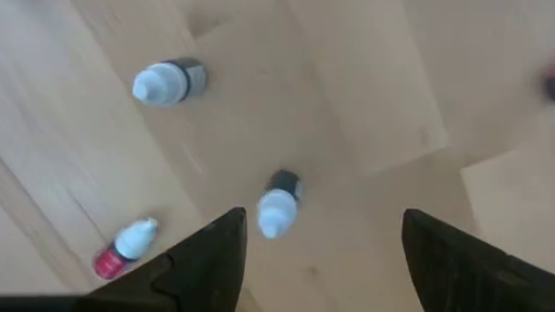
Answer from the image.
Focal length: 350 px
In normalised coordinates running from -1 at the left edge to +1 at the right edge, is the white cap at column 135, row 236's horizontal coordinate positive or negative? negative
To crop this photo so the white cap at column 135, row 236 is cut out but the small white-capped bottle at column 279, row 204 stays in, which side should be trimmed: left or right? left
